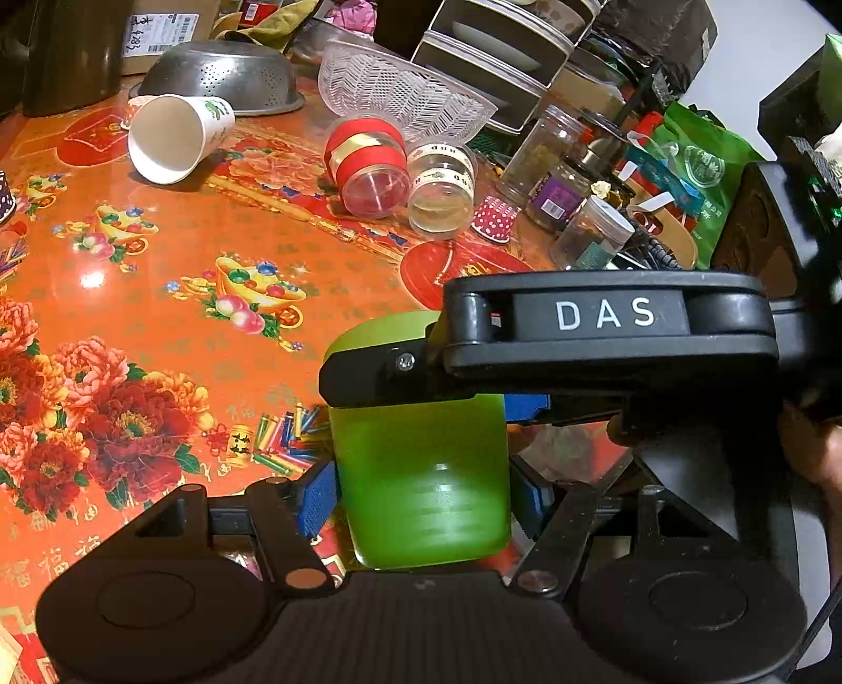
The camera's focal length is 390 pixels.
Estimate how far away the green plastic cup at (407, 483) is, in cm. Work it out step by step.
True span ≈ 5.6 cm
Opposite edges: (341, 490), (508, 475)
Span in the image = √((508 - 341)² + (490 - 475)²) = 168 px
Depth = focal length · true span / span in the image = 390 · 5.6 / 168 = 13.0 cm
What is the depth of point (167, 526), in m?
0.076
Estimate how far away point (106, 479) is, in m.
0.114
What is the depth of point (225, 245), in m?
0.214
